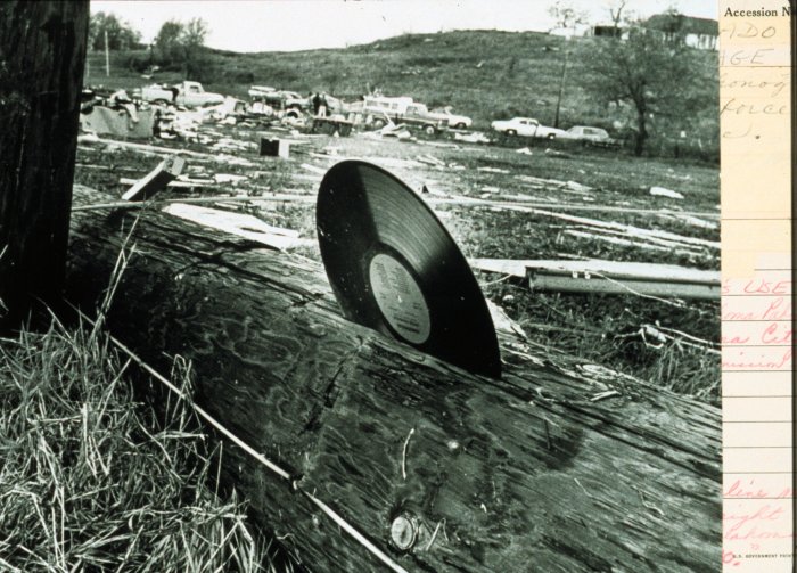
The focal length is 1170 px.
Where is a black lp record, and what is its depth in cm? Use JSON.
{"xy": [402, 268], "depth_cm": 119.5}
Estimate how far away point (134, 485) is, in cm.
127.9
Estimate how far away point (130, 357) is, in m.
1.39
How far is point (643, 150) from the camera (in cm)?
168.4
